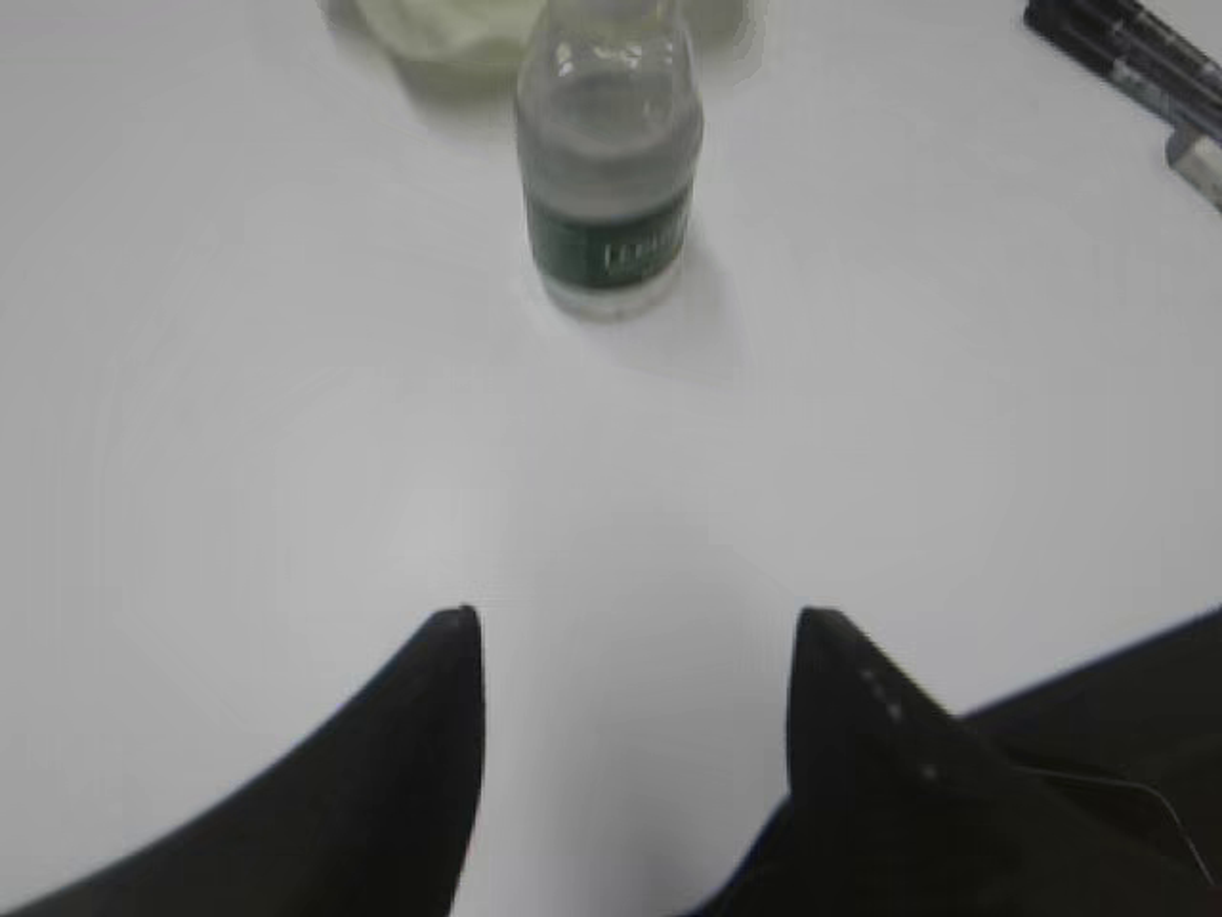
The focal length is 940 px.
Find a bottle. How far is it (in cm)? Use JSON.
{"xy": [608, 100], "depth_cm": 25.5}
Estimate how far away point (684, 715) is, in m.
0.315
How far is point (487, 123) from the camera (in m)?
0.402
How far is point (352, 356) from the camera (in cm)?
36.1
